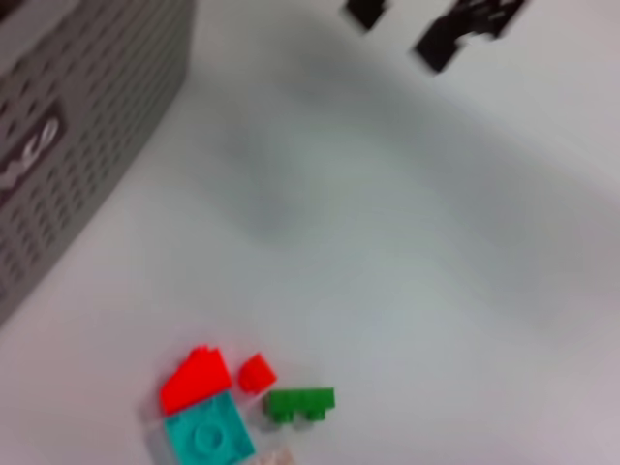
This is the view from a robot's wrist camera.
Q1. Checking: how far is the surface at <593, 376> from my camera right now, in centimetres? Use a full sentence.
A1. The range from the camera to the surface at <593, 376> is 34.1 cm.

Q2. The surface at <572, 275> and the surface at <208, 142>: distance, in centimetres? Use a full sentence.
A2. Going straight from the surface at <572, 275> to the surface at <208, 142> covers 23.7 cm.

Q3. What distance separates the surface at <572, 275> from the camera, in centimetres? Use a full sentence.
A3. The surface at <572, 275> appears at a camera distance of 37.0 cm.

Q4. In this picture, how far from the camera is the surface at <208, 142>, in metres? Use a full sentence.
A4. The surface at <208, 142> is at a depth of 0.343 m.

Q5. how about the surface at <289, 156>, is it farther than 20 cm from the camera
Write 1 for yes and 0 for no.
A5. 1

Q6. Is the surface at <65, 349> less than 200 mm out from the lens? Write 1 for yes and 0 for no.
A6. 0

